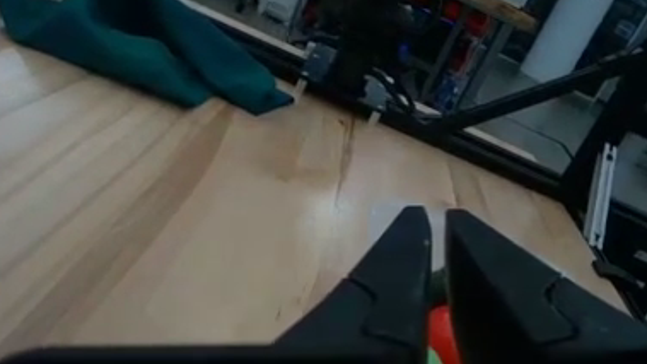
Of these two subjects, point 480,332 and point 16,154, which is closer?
point 480,332

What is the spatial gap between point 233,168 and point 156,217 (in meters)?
0.11

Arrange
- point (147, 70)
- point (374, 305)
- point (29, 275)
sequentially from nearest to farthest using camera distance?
point (374, 305) < point (29, 275) < point (147, 70)

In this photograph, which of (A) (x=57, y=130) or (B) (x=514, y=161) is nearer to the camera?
(A) (x=57, y=130)

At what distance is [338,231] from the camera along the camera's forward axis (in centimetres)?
46.7

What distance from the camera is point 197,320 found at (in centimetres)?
32.7

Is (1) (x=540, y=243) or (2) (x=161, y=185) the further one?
(1) (x=540, y=243)

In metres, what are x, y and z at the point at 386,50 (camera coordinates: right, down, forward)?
(0.086, -0.177, 0.730)

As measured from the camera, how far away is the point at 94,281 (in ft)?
1.07

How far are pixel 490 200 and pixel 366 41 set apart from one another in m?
0.27

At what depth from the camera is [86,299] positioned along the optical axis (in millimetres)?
311

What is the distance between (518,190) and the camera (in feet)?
2.51

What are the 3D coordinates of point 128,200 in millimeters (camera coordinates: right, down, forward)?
(-132, 12, 399)

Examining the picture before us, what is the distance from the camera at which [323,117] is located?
0.69 metres

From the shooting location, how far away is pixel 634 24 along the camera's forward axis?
5044 millimetres

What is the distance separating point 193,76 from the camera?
2.018 ft

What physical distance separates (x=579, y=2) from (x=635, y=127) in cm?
496.3

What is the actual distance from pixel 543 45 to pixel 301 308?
5.54m

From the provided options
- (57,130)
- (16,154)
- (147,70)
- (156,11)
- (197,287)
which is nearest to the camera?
(197,287)

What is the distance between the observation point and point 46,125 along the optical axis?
1.442 feet

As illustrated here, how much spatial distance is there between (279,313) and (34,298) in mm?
133

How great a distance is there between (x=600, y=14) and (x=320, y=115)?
17.535 ft

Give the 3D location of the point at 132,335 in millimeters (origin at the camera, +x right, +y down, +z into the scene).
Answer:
(-97, 79, 303)
